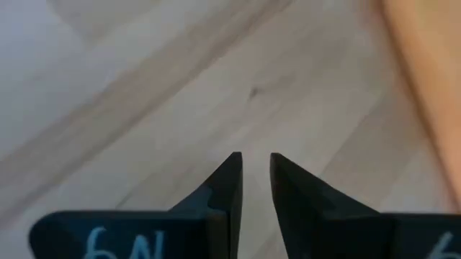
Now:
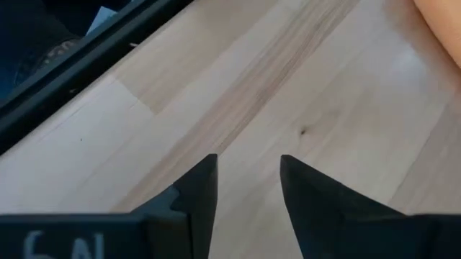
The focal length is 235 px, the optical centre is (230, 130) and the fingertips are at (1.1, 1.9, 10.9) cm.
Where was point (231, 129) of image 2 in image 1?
[180, 77]
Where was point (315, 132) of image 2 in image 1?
[265, 97]
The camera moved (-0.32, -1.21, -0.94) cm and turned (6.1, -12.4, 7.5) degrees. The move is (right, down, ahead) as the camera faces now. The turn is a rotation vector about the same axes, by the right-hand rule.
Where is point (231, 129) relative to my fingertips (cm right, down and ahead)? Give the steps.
Same point in image 1: (180, 77)
Lens distortion: small
Without the rotation = (180, 77) rotated by (-6.1, 12.4, -7.5) degrees = (227, 107)
Parallax in y = 107 - 129 = -22 px
Pixels from centre = 107 - 130 = -23 px
Depth = (focal length * move down - pixels from centre * move ahead) / parallax = (235 * (-1.21) - (-23) * (-0.94)) / (-22) = (-284.35 - 21.62) / (-22) = -305.97 / (-22) = 13.9 cm
Right of the camera = (x - centre x) * depth / focal length = (231 - 230) * 13.9 / 235 = 0.1 cm
Down from the camera = (y - centre y) * depth / focal length = (129 - 130) * 13.9 / 235 = -0.1 cm
From the fingertips = (right, down, depth) - fingertips = (0.1, -0.1, 13.9) - (1.1, 1.9, 10.9) = (-1.0, -2.0, 3.0) cm
Between the fingers? no
